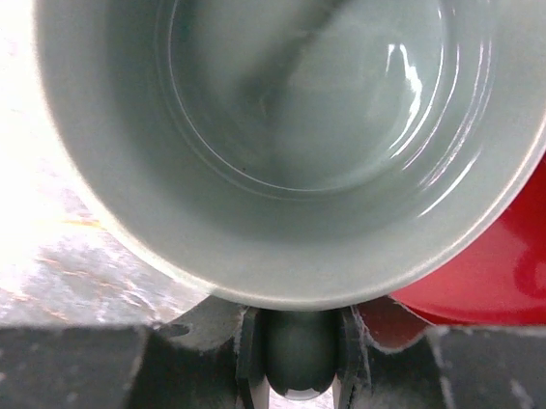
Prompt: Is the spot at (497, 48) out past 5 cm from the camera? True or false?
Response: true

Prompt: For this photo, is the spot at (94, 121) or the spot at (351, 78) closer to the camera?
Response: the spot at (94, 121)

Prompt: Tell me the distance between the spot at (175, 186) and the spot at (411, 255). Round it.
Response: around 6 cm

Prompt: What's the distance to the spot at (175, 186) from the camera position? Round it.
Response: around 11 cm

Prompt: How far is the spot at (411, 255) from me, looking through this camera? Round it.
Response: around 9 cm

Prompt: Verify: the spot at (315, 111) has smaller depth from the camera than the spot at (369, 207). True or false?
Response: false

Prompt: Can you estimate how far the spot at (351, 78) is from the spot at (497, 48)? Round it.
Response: around 7 cm

